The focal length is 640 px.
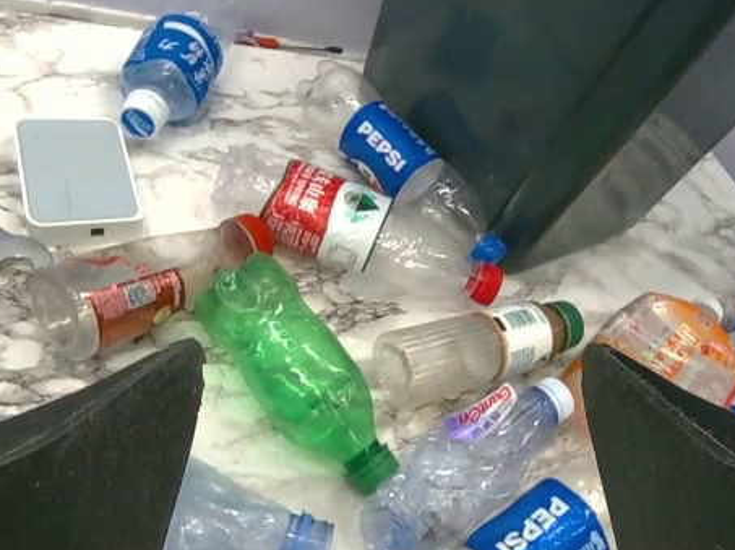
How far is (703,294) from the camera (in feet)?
2.073

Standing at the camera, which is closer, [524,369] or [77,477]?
[77,477]

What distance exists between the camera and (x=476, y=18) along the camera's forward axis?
0.475m

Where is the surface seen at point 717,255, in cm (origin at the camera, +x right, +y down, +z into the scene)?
(39.7, -2.2, 68.7)

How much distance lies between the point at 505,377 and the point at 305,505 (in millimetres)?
161

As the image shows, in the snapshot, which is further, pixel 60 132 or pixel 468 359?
pixel 60 132

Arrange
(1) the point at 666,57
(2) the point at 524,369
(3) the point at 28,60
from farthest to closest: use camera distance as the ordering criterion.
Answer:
(3) the point at 28,60, (2) the point at 524,369, (1) the point at 666,57

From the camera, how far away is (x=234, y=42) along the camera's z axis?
646mm

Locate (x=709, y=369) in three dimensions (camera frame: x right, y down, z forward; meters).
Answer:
(0.262, 0.072, 0.465)

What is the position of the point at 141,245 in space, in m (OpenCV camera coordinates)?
(-0.141, -0.018, 0.412)

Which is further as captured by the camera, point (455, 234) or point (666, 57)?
point (455, 234)

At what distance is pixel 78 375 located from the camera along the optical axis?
0.386m

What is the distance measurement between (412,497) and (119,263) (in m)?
0.219

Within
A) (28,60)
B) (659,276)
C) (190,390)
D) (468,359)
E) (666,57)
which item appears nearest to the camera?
(190,390)

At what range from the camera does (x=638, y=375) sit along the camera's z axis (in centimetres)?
11.6

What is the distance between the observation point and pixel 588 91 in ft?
1.347

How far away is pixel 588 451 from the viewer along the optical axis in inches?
16.65

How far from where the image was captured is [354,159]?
55.6 centimetres

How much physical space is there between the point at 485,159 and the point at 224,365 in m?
0.257

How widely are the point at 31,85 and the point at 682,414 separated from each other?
556 mm

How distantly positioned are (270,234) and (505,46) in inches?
8.62

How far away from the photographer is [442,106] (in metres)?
0.535

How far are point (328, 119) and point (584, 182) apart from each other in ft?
0.820
